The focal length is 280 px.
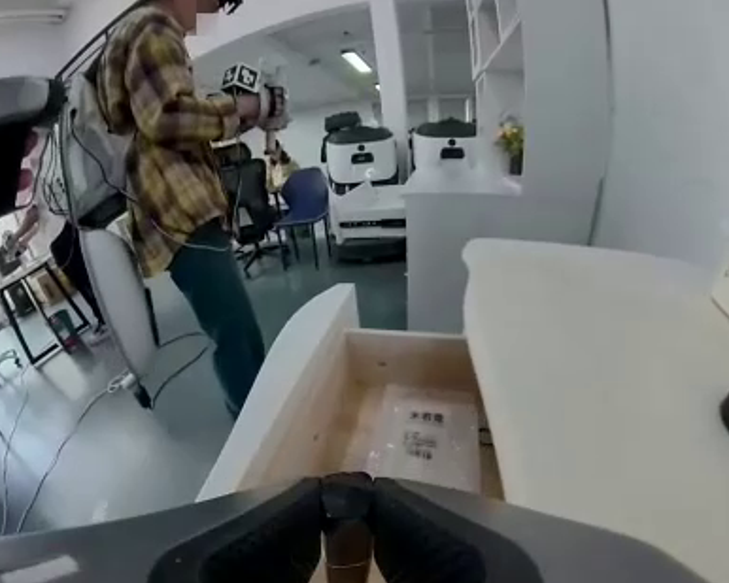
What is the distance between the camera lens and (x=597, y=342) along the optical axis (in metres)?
0.18

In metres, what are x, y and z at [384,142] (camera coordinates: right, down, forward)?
(0.148, -1.084, 2.003)

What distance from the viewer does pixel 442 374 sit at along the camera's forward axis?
1.053 feet

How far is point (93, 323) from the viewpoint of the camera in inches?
70.29

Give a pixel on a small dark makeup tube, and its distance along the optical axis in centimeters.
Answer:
[346,542], 8.1 centimeters

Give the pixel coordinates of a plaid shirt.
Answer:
(172, 110)

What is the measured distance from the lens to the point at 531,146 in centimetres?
72.1

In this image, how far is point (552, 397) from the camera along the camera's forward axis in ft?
0.49

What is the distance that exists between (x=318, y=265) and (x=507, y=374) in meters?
2.36

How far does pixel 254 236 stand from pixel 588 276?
2435 mm

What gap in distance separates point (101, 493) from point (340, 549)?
4.782 ft

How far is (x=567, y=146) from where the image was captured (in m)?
0.69

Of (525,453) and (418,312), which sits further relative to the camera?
(418,312)

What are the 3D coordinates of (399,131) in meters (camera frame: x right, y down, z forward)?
(0.336, -1.528, 2.598)

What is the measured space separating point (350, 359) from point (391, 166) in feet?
6.80

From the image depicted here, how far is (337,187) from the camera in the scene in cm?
214.4

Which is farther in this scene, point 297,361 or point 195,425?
point 195,425

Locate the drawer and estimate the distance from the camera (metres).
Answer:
(284,391), 0.215 metres

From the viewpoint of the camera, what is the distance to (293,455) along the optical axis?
0.20 meters

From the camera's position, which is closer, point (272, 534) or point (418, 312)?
point (272, 534)
